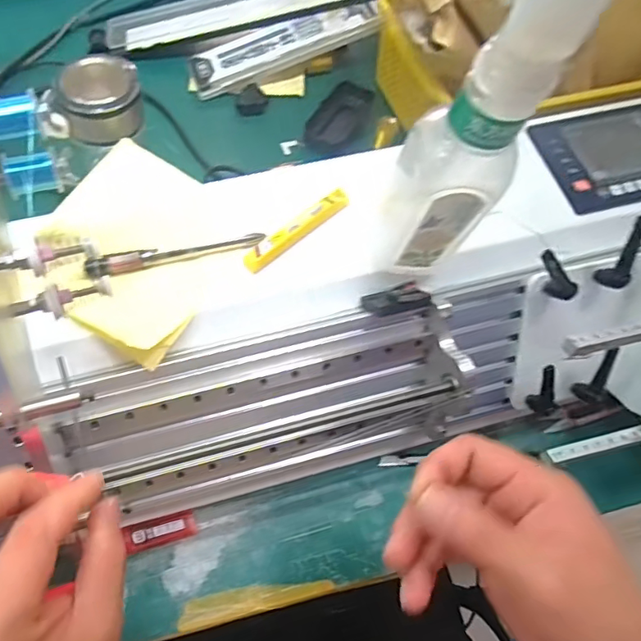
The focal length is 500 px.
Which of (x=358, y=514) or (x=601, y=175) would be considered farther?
(x=601, y=175)

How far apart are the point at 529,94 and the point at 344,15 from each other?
0.495m

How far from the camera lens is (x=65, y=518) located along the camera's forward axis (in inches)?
7.87

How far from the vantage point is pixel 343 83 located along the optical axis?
70.2 centimetres

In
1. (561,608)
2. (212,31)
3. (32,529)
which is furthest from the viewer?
(212,31)

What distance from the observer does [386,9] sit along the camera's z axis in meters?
0.661

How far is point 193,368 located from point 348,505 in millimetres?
194

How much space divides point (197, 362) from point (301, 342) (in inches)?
3.20

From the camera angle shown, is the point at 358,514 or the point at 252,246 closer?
the point at 252,246

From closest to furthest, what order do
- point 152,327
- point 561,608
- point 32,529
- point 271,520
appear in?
point 32,529 → point 561,608 → point 152,327 → point 271,520

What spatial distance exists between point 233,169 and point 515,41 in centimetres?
39.1

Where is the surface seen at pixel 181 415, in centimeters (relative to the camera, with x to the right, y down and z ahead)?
(-10.2, 6.9, 34.6)

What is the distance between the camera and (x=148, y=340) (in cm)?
34.3

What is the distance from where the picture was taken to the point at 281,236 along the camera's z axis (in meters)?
0.398

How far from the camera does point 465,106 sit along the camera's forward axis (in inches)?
12.30

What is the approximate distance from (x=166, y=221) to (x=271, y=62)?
15.12 inches

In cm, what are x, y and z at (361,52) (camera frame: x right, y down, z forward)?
(4.0, -35.2, 77.2)

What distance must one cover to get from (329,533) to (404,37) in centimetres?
51.8

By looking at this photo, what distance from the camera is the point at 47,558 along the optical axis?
0.183 metres

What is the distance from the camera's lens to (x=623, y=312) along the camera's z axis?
477 millimetres

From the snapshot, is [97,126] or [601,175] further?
[601,175]

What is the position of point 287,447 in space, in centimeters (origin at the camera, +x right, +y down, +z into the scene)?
(-2.8, 10.2, 38.9)

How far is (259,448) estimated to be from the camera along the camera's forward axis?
15.05 inches
